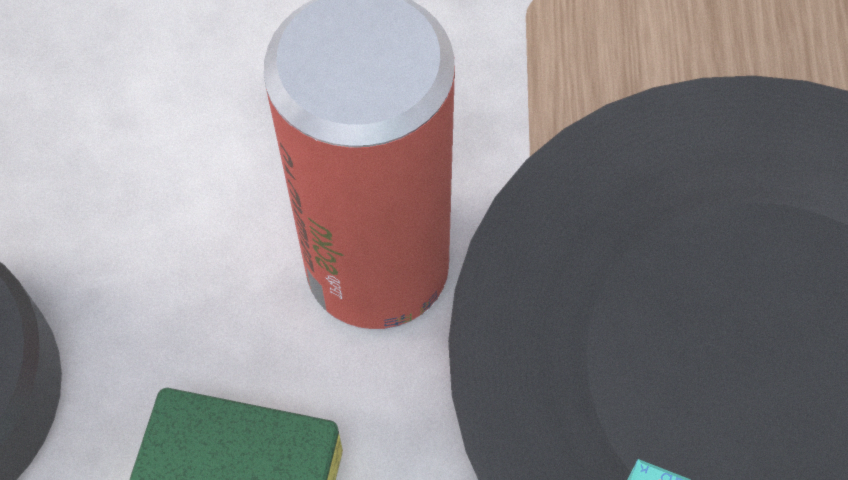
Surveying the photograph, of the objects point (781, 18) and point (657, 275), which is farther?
point (781, 18)

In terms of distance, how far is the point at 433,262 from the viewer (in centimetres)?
40.6

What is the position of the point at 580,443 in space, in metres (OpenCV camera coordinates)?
(0.053, 0.069, 0.409)

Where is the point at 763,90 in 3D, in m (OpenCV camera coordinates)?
(0.131, -0.058, 0.464)

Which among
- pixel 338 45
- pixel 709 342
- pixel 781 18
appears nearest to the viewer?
pixel 338 45

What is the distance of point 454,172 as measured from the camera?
467 mm

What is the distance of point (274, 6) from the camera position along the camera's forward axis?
1.657 ft

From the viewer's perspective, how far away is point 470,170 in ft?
1.535

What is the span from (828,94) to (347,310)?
204 mm

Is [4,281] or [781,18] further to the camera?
[781,18]

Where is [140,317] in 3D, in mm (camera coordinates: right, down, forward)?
(-104, 28, 440)

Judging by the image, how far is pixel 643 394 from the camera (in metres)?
0.420

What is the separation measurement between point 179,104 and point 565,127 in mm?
155

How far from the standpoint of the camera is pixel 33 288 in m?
0.446

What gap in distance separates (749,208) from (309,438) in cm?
18.9

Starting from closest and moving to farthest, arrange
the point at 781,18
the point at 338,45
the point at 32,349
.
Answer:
the point at 338,45
the point at 32,349
the point at 781,18

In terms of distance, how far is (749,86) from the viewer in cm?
46.5

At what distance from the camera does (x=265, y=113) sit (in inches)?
18.91

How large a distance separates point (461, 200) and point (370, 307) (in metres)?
0.069

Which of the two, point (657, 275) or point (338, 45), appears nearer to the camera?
point (338, 45)

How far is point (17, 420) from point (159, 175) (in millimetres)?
118

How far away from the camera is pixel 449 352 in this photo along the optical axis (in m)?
0.414

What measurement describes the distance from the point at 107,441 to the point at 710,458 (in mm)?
208
